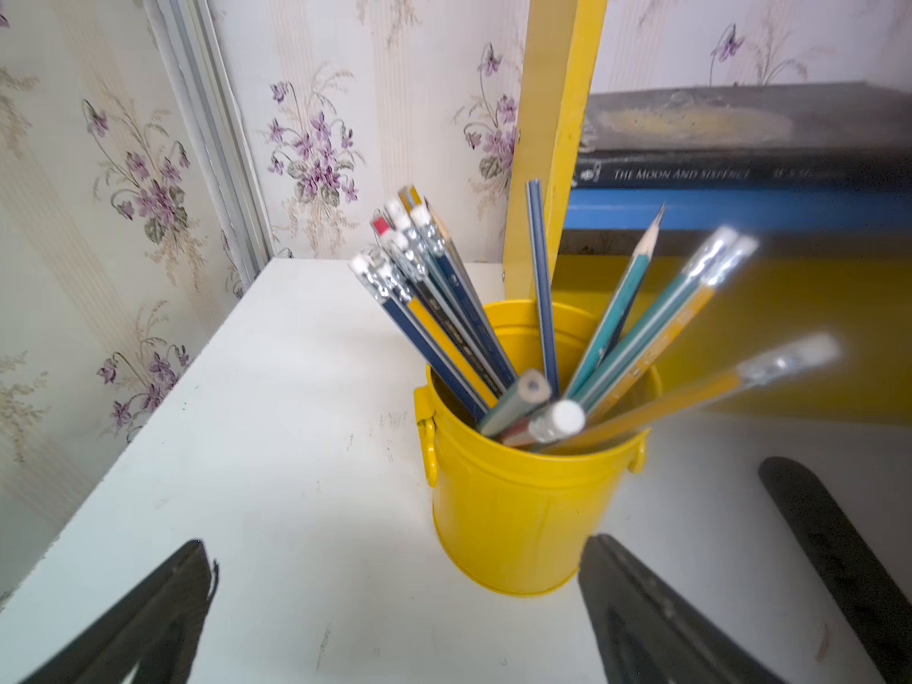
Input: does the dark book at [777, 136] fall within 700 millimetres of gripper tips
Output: yes
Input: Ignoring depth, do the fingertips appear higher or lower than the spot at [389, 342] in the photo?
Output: lower
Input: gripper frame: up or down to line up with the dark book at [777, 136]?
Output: up
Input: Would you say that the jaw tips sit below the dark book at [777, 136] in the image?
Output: yes
